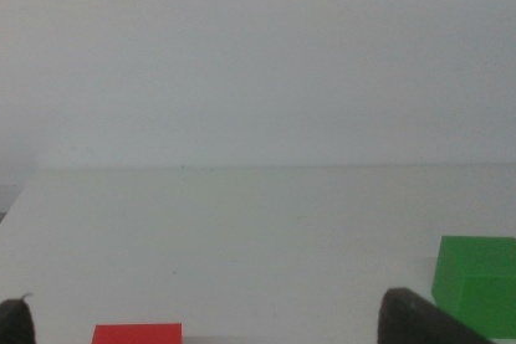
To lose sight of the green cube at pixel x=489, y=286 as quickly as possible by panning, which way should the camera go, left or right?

Left

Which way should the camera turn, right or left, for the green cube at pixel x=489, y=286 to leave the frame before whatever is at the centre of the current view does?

Left

